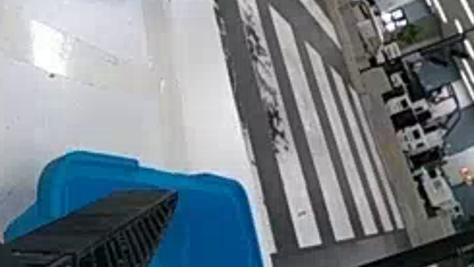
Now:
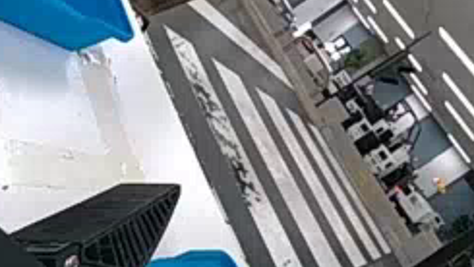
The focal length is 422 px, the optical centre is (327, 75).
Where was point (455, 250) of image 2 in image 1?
[467, 240]
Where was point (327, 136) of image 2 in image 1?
[365, 103]
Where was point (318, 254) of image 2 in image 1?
[333, 212]
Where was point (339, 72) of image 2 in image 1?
[390, 43]
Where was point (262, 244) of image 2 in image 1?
[281, 191]
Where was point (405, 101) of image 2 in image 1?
[451, 86]
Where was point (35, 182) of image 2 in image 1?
[80, 78]
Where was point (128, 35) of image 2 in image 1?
out of view
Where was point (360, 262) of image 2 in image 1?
[372, 230]
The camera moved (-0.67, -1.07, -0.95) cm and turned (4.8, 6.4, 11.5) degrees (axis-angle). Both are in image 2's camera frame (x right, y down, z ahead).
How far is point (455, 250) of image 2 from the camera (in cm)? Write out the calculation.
Same point in image 1: (467, 240)
Lens distortion: small
With the camera's turn undone = (467, 240) rotated by (-4.8, -6.4, -11.5) degrees = (454, 248)
Parallax in y = 248 - 250 = -2 px, too small to triangulate
Depth by eye: about 147.1 cm
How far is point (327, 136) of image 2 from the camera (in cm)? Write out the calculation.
Same point in image 1: (365, 103)
Lens distortion: small
With the camera's turn undone = (365, 103) rotated by (-4.8, -6.4, -11.5) degrees = (327, 135)
Parallax in y = 135 - 136 = -1 px, too small to triangulate
Depth by eye: about 731.8 cm
